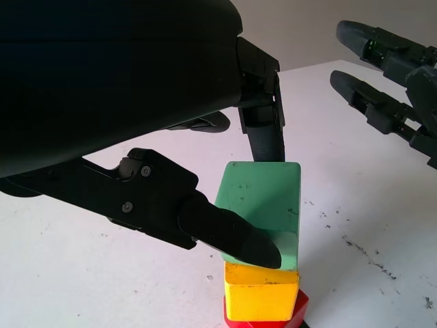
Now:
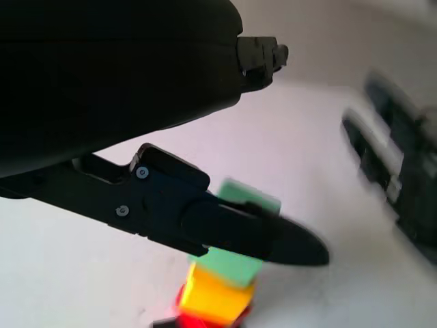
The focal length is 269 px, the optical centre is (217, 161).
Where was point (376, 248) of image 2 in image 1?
[420, 196]
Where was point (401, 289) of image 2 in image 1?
out of view
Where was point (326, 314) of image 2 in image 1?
[390, 284]
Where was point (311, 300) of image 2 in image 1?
[368, 273]
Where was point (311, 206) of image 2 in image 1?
[334, 176]
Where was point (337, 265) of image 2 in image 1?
[384, 227]
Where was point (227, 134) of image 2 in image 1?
[225, 135]
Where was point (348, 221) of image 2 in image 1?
[379, 178]
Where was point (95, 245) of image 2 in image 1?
[123, 286]
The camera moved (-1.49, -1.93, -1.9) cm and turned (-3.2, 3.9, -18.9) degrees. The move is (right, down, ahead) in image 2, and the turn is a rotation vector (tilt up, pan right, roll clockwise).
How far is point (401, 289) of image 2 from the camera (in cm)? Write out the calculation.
Match in image 1: out of view, so can't triangulate
Depth ≈ 31.8 cm
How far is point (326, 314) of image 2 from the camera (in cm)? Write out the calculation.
Match in image 1: (390, 284)
Lens distortion: small
Corrected for the turn = (390, 284) rotated by (3.2, -3.9, 18.9) degrees = (318, 306)
Disparity in x = 318 − 326 = -8 px, too small to triangulate
Depth ≈ 27.7 cm
